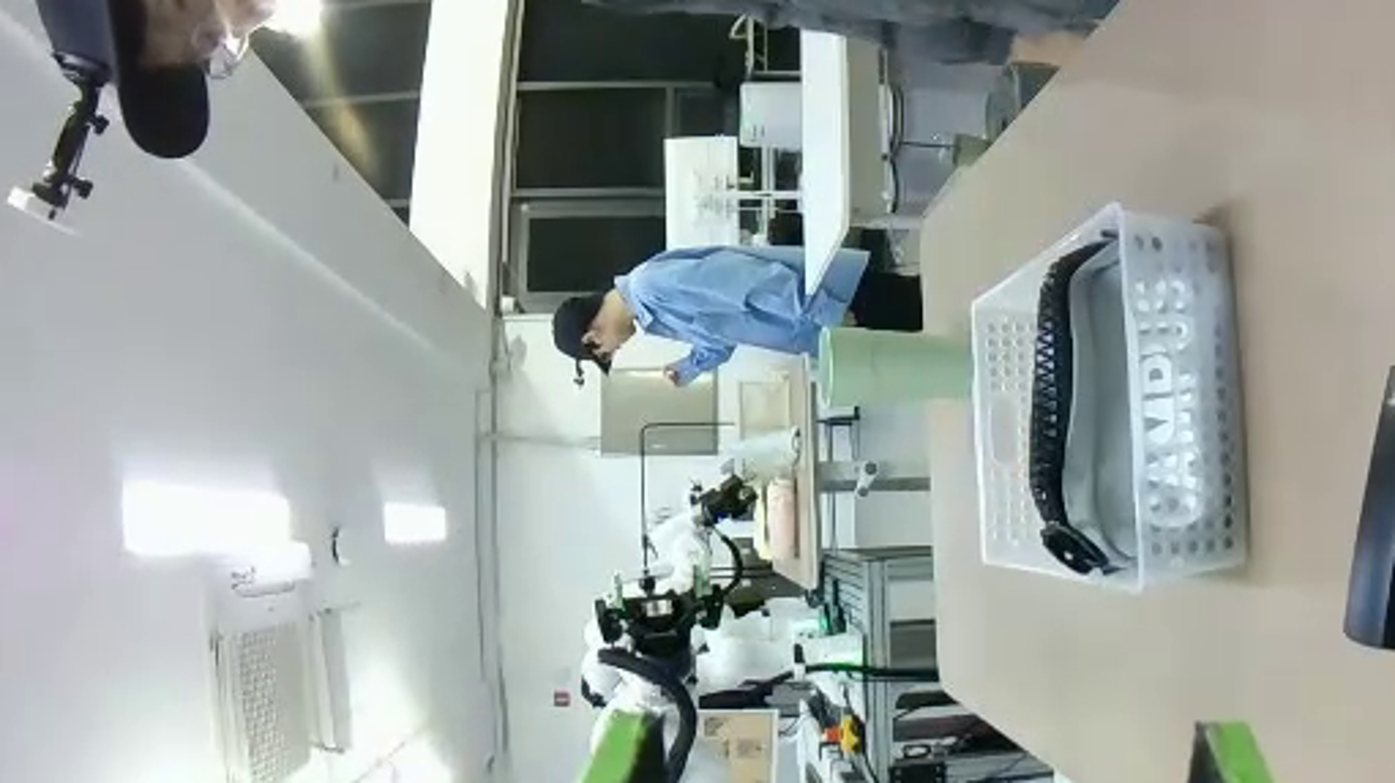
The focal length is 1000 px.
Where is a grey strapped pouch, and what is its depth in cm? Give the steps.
Pixel: (1098, 416)
Endpoints: (1067, 255), (1089, 573)
Span in pixels = sqrt((1089 - 1067)^2 + (573 - 255)^2) = 319 px
Real span: about 17.9 cm
Distance = focal length * real span / span in pixels = 1000 * 17.9 / 319 = 56.1 cm
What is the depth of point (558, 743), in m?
5.272
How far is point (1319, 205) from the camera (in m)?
0.455
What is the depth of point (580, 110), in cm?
519.0
